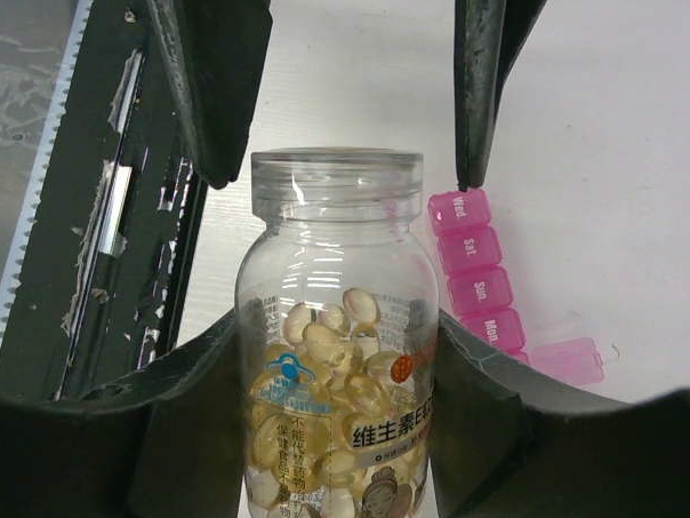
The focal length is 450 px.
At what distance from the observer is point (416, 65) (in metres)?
0.35

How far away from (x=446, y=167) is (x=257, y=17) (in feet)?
0.77

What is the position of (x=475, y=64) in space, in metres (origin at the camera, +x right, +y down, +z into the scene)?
(0.024, -0.035, 0.080)

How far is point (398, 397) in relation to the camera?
0.315ft

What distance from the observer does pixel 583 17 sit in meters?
0.35

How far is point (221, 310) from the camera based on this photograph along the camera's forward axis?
1.054 feet

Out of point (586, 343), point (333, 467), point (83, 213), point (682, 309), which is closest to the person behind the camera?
point (333, 467)

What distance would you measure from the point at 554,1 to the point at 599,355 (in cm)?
28.0

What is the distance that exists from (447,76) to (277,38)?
5.57 inches

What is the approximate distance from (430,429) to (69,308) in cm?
30.1

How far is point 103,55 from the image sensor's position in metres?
0.36

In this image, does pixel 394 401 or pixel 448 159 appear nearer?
pixel 394 401

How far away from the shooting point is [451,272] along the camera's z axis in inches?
11.78

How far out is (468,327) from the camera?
0.950ft

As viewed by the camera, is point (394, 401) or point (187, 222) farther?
point (187, 222)

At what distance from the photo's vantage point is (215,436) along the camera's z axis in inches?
3.63

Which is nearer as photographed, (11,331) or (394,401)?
(394,401)

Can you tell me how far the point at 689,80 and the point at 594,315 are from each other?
20.1 cm

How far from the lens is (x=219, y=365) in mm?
95

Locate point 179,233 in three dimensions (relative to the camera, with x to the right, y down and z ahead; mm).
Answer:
(-124, -19, 333)

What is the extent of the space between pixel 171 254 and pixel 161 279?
2.0 cm

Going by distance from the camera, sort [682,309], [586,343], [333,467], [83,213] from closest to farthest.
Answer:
1. [333,467]
2. [586,343]
3. [682,309]
4. [83,213]

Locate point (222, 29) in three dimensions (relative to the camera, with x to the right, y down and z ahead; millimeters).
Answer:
(-30, -55, 106)
